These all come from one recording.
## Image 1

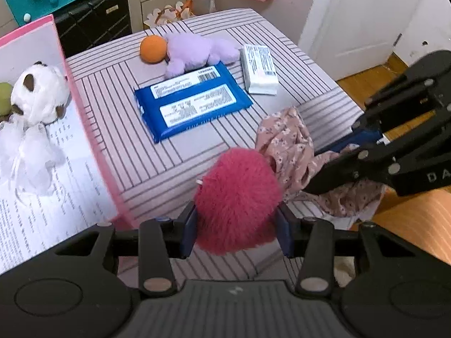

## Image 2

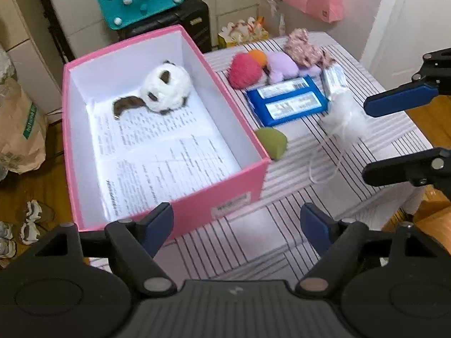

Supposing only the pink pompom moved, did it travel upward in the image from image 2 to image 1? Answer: No.
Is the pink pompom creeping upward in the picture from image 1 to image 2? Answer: Yes.
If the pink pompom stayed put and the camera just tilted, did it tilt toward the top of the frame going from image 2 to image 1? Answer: Yes.
